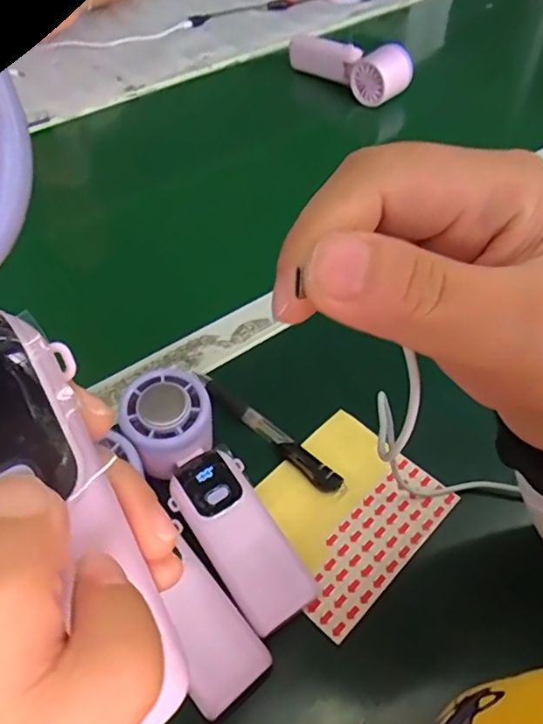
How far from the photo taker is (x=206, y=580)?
0.31 meters

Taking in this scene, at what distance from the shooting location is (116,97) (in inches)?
28.41

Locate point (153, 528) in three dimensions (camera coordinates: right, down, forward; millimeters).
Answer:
(-29, 40, 138)

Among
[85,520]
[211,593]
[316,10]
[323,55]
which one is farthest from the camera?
[316,10]

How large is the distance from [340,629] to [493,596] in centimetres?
12.7

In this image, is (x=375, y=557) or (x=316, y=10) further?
(x=316, y=10)

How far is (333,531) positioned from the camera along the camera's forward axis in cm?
35.3

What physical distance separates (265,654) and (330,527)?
0.09m

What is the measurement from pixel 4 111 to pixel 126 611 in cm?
8.4

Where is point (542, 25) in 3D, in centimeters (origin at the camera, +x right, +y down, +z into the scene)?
(57.8, -71.6, 121.3)

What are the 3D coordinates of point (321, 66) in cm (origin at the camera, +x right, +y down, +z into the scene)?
(6.5, -38.5, 74.0)

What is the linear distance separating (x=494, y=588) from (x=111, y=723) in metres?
0.35

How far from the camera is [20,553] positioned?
0.09 metres

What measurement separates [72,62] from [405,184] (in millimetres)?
804

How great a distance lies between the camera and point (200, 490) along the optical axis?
1.091 ft

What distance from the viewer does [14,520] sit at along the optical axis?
97mm

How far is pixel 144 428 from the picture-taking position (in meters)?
0.34

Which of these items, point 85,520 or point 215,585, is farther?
point 215,585

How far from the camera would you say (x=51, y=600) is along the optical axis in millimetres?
91

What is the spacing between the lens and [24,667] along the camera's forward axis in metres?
0.09

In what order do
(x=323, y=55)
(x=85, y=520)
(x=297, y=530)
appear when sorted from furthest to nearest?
(x=323, y=55) > (x=297, y=530) > (x=85, y=520)

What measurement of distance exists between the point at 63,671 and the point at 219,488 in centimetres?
24.7

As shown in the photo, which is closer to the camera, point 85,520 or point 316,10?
point 85,520
